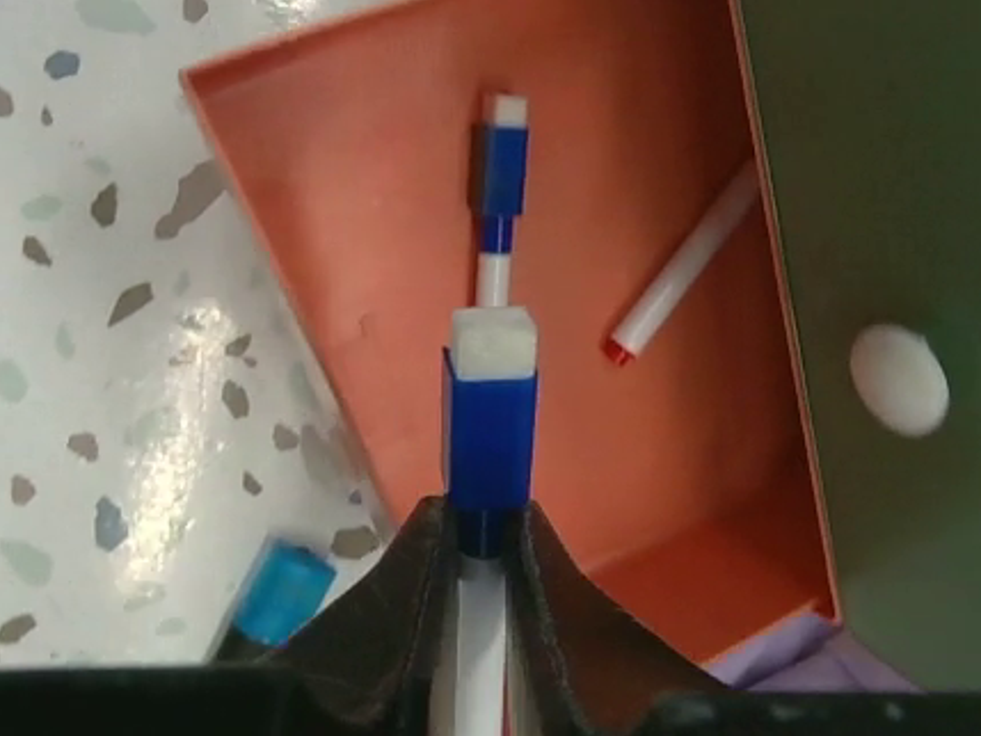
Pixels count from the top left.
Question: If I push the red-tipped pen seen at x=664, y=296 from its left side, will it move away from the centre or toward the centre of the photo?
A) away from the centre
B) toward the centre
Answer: A

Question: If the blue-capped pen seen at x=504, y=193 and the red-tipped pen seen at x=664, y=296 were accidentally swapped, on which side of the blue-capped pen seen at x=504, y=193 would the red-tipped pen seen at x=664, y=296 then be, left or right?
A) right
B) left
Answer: B

